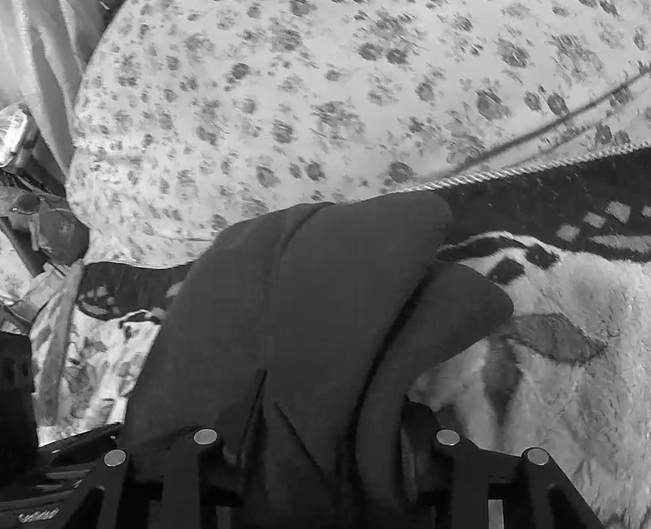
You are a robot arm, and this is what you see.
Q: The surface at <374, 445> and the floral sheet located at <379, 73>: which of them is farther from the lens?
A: the floral sheet located at <379, 73>
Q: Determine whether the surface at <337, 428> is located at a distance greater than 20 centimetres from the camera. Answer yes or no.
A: no
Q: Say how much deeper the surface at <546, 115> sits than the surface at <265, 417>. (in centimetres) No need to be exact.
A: 11 centimetres
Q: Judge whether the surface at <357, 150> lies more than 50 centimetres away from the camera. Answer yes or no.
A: no
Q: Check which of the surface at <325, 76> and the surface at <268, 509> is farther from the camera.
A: the surface at <325, 76>
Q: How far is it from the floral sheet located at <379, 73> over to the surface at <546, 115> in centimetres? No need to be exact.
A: 17 centimetres
